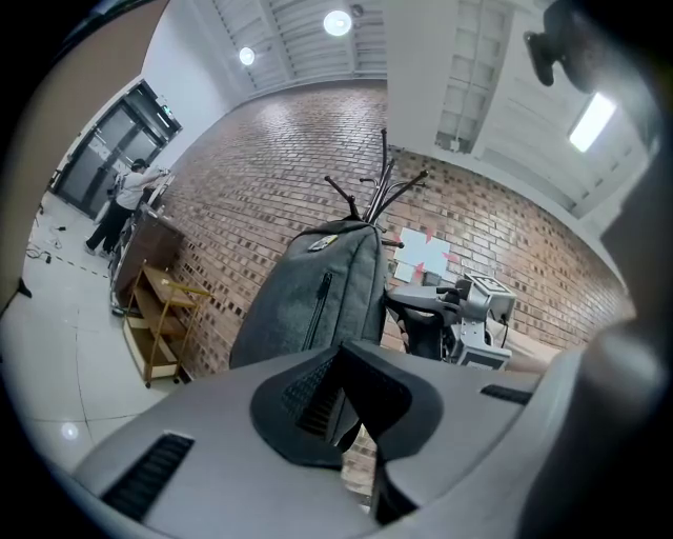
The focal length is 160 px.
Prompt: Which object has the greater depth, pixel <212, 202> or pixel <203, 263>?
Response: pixel <212, 202>

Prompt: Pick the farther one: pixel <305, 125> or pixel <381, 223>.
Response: pixel <305, 125>

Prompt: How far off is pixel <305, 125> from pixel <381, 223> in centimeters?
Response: roughly 159.6 centimeters

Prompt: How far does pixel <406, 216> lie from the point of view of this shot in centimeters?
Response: roughly 90.5 centimeters

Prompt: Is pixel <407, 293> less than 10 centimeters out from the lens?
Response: no

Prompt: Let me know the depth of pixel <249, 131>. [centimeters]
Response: roughly 168.7 centimeters

